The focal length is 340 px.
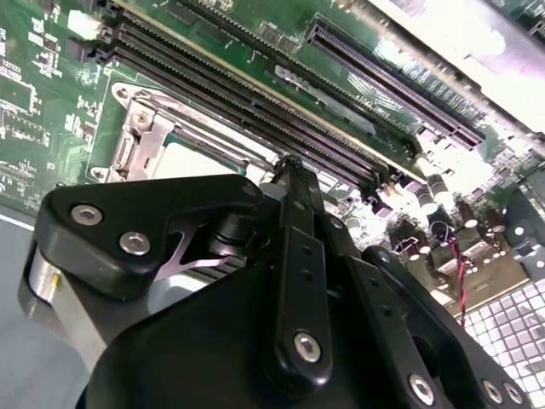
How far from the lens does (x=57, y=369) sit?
17.7 cm

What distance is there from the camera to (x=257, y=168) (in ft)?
0.563

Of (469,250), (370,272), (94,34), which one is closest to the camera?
(370,272)

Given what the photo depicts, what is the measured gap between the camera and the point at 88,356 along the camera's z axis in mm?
69

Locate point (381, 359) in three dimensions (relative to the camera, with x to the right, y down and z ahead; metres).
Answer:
(0.023, 0.033, 0.071)

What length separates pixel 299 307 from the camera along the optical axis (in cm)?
7.3

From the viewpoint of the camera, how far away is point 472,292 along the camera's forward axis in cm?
19.0

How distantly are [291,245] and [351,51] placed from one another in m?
0.080

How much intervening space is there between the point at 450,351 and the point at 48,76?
0.190 metres

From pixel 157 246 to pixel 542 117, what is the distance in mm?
91

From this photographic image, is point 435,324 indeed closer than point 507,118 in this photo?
No

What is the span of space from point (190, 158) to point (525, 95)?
13.5 centimetres

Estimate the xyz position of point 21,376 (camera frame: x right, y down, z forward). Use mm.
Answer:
(-126, 88, 168)

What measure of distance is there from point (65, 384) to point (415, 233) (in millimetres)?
206

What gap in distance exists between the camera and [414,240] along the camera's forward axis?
191 millimetres

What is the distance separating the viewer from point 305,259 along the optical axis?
90 mm

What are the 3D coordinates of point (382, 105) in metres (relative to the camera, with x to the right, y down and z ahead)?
(0.049, -0.043, 0.149)

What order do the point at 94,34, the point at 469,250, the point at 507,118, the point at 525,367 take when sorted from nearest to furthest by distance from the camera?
the point at 507,118, the point at 94,34, the point at 525,367, the point at 469,250

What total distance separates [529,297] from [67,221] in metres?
0.199

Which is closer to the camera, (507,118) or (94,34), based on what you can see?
(507,118)

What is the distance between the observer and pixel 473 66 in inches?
2.72

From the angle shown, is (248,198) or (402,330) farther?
(248,198)

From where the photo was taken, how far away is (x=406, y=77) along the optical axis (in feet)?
0.451
